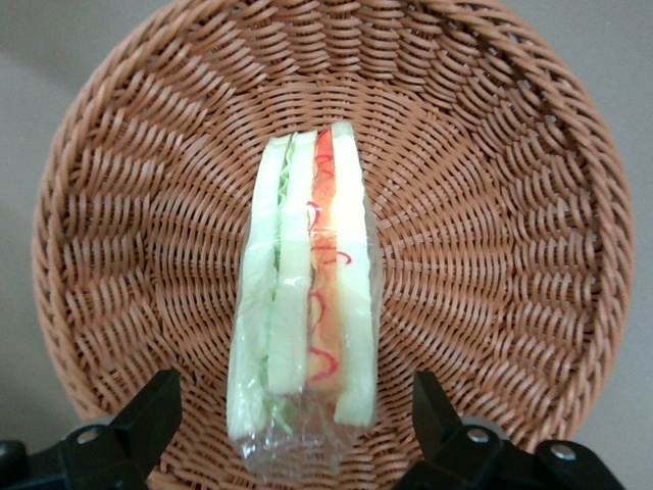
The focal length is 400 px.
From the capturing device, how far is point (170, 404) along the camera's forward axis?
14.0cm

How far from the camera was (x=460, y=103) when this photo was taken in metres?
0.21

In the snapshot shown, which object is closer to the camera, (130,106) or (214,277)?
(130,106)

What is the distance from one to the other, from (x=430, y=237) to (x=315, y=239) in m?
0.09

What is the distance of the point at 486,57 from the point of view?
0.19 meters

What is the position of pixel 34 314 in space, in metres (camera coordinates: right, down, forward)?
(-0.192, 0.042, 0.255)

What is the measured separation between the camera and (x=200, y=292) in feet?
0.78

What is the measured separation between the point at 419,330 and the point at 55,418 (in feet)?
0.81

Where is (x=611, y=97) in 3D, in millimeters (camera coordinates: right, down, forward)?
(169, -91, 235)

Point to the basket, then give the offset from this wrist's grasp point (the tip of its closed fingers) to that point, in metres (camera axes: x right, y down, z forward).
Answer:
(509,204), offset (0.116, -0.079, 0.063)

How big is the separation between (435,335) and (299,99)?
0.519ft

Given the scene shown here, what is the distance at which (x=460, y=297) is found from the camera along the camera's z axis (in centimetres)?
23.0

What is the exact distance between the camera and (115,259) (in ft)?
0.73

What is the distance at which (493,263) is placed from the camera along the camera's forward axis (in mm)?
229

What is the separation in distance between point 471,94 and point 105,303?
8.95 inches

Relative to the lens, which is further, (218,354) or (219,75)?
(218,354)

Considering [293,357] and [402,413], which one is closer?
[293,357]

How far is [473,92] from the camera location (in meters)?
0.21
